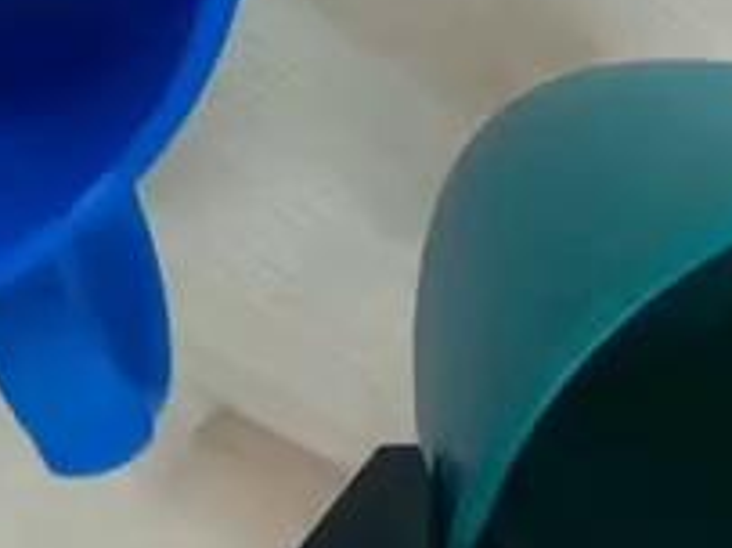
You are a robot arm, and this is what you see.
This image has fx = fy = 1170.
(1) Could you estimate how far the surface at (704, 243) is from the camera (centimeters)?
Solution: 8.1
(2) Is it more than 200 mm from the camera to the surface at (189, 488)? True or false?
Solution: true
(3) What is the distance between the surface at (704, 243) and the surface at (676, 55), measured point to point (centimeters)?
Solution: 13.9
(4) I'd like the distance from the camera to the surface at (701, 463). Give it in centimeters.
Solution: 16.2
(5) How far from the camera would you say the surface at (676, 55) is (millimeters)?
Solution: 210
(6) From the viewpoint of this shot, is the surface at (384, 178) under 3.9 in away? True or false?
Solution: false
